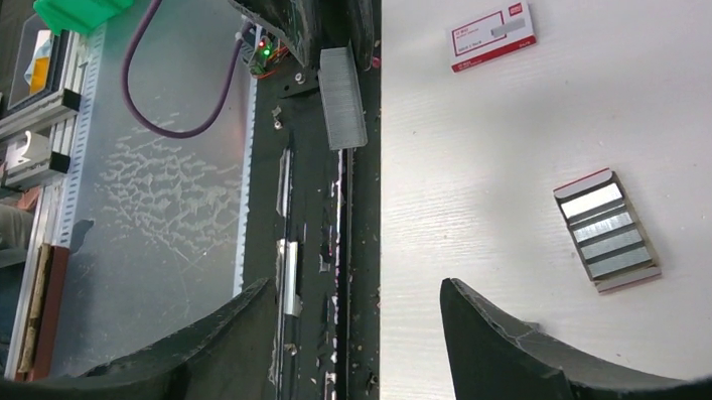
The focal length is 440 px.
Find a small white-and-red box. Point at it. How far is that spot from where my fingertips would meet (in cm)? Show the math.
Where the fingertips would meet: at (357, 286), depth ≈ 15.0 cm
Small white-and-red box: at (496, 33), depth ≈ 35.1 cm
Forward = object depth − fingertip depth = 35.1 − 15.0 = 20.1 cm
Right of the fingertips ≈ 11.1 cm
Down from the fingertips ≈ -18.1 cm
Straight-line distance = √(forward² + right² + down²) = √(20.1² + 11.1² + (-18.1)²) = 29.2 cm
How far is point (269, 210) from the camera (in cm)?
44.5
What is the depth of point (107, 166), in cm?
61.6
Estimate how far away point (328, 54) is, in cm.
15.3
